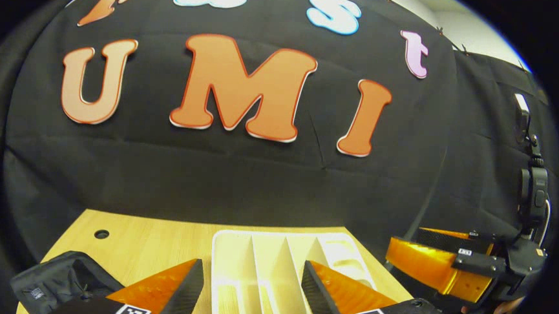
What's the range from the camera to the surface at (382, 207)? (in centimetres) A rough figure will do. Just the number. 70
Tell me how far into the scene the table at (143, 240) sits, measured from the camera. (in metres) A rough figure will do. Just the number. 0.45
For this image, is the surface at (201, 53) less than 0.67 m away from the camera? yes
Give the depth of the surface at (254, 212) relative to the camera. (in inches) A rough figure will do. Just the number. 25
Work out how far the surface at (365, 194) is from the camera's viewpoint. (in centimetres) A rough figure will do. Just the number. 68
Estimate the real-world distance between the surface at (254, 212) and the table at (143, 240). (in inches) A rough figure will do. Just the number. 14
